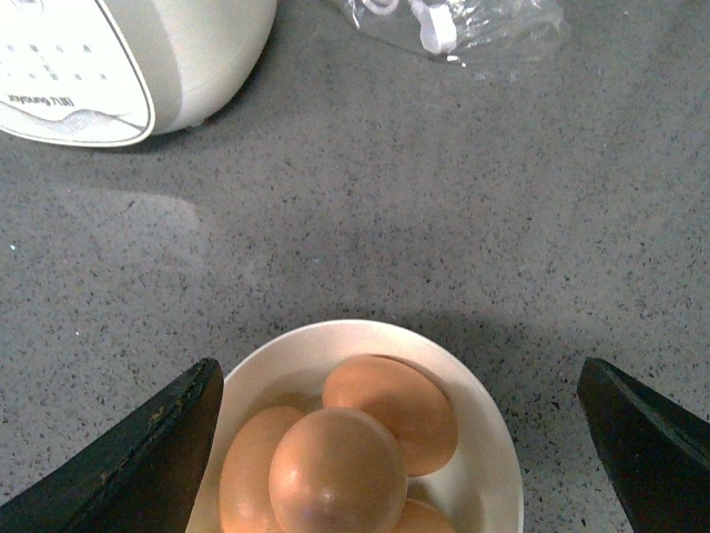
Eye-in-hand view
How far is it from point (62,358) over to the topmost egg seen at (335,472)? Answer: 19.1 centimeters
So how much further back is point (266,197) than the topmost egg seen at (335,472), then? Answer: 16.3 centimeters
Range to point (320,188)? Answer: 28.2 centimeters
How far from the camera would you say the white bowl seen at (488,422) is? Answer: 15.7 centimeters
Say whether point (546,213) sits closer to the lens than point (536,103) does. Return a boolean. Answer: true
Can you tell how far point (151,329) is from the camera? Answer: 23.9 centimeters
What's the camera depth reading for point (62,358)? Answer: 23.5 centimeters
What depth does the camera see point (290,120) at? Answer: 31.8 centimeters
